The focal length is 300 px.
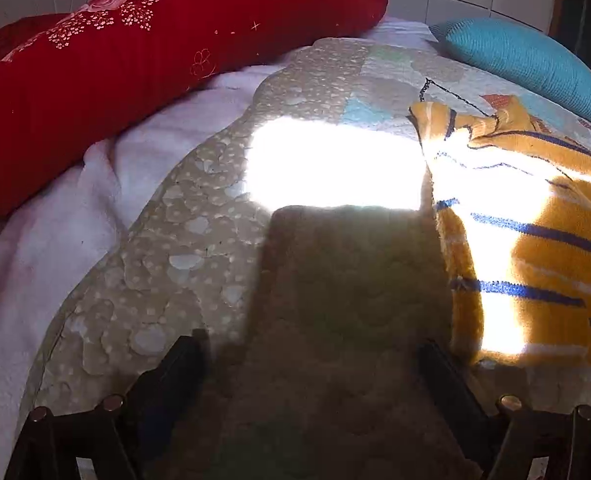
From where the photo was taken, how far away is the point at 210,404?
90 mm

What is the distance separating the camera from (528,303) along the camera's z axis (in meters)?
0.09

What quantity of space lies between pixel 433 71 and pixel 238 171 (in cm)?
35.8

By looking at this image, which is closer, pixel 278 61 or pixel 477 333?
pixel 477 333

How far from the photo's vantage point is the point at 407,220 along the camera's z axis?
15.5 centimetres

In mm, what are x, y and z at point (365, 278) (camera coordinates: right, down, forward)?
(31, 17, 129)

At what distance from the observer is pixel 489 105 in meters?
0.31

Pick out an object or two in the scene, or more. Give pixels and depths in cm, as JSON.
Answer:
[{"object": "bed quilt", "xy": [198, 223], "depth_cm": 15.3}]

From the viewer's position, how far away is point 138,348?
0.340 feet

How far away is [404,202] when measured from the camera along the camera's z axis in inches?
6.50

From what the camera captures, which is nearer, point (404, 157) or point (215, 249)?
point (215, 249)

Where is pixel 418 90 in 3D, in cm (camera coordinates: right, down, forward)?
(14.7, -18.5, 31.2)

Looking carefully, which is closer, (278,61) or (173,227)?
(173,227)

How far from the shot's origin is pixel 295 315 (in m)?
0.12

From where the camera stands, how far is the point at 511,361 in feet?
0.27

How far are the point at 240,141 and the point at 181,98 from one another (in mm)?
163

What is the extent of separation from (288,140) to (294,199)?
6.6cm

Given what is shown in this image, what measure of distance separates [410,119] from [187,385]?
0.878ft
